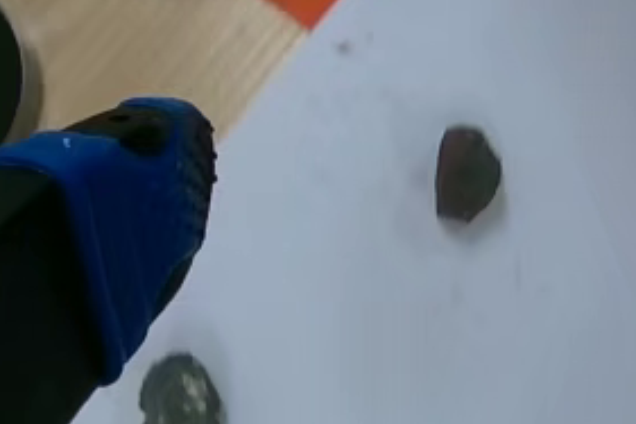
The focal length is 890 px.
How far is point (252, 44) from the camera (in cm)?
29.1
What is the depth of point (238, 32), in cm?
29.2
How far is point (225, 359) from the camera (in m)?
0.264
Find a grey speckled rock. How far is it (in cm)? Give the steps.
Pixel: (179, 402)
Opposite edges: (140, 391), (222, 410)
Apparent size = sqrt((222 - 140)^2 + (410 - 391)^2) = 84 px
Real size ≈ 2.3 cm
Depth = focal length * real size / apparent size = 890 * 2.3 / 84 = 24.4 cm
